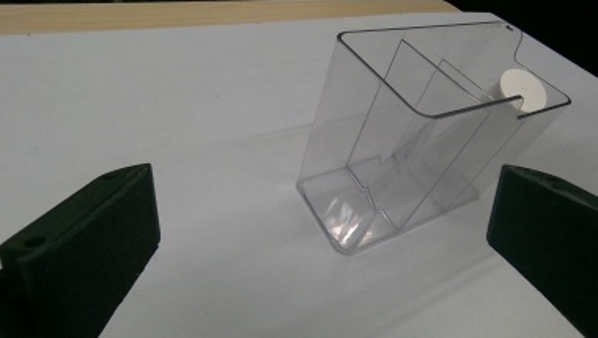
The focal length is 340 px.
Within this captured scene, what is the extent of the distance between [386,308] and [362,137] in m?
0.093

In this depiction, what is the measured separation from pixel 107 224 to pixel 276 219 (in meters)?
0.137

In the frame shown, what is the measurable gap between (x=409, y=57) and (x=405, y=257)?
4.41 inches

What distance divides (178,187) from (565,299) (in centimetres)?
18.4

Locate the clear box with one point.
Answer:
(408, 173)

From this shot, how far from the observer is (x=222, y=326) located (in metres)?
0.157

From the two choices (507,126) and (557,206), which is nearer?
(557,206)

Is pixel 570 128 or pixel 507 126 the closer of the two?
pixel 507 126

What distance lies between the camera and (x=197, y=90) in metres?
0.265

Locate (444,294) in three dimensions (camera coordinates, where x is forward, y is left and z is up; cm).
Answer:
(18.8, -8.1, -7.0)

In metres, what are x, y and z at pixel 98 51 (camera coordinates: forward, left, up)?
(0.275, 0.161, 0.095)

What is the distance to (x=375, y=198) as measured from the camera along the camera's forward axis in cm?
15.8

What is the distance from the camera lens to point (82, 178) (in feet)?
0.638

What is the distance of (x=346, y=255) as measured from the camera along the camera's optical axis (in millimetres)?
194

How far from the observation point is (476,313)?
0.604 ft

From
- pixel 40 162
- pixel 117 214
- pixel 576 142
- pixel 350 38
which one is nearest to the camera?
pixel 117 214

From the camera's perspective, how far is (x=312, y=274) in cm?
18.3

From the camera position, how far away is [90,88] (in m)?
0.245
